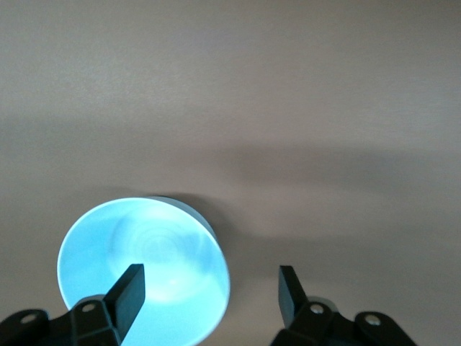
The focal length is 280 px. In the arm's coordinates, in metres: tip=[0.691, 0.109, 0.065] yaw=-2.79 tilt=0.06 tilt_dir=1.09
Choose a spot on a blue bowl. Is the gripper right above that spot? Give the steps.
Blue bowl: at (157, 232)
Spot straight below the gripper: (222, 233)
Error right in the picture ≈ -0.052 m
Error up in the picture ≈ 0.004 m
Picture right, in the arm's axes = (cos(yaw), sin(yaw)) = (cos(-2.79), sin(-2.79)) = (-0.939, -0.344)
Picture up, in the arm's axes = (-sin(yaw), cos(yaw)) = (0.344, -0.939)
Move = error right * picture right + error up * picture up = -0.052 * (-0.939, -0.344) + 0.004 * (0.344, -0.939) = (0.050, 0.014) m
New position = tip + move = (0.691, 0.109) + (0.050, 0.014) = (0.741, 0.123) m
Distance to move = sqrt(0.050^2 + 0.014^2) = 0.052 m
Lined up (within 0.02 m)? 0.052 >= 0.02, so no
